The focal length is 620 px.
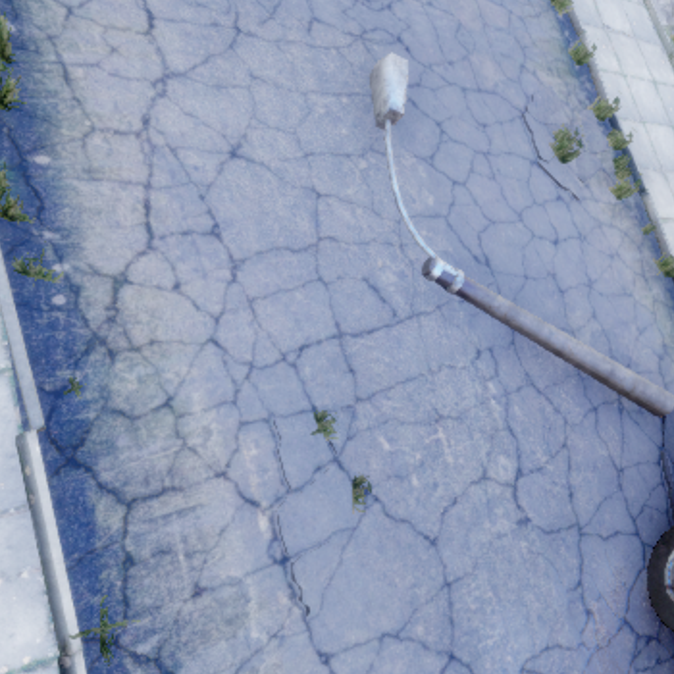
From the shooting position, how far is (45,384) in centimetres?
501

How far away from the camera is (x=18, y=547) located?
15.2ft

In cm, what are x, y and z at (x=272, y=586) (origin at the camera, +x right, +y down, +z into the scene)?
(-48, 201, 522)

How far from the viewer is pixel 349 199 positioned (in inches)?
268

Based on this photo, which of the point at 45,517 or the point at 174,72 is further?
the point at 174,72

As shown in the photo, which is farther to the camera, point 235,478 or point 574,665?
point 574,665

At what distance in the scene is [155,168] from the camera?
233 inches

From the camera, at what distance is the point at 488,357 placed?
22.9ft

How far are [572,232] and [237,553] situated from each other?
6198 mm

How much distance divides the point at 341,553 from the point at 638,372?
509cm

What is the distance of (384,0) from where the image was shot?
811 cm

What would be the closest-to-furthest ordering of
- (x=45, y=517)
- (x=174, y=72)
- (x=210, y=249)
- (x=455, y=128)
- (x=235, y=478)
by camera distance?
(x=45, y=517) < (x=235, y=478) < (x=210, y=249) < (x=174, y=72) < (x=455, y=128)

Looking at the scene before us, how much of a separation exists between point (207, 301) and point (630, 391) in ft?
17.6

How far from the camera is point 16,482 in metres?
4.74

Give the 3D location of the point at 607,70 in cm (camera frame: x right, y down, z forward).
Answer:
(490, -485, 1035)

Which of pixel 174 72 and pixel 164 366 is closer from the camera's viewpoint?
pixel 164 366

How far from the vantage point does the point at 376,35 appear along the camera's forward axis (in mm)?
7833

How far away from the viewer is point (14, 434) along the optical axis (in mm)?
4828

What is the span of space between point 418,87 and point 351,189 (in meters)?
2.12

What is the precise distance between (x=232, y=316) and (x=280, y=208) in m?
1.31

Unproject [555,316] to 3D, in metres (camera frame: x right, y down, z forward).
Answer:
(2.88, -0.27, 7.71)

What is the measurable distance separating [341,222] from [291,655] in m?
4.09

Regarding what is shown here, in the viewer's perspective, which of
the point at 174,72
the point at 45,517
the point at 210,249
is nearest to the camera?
the point at 45,517
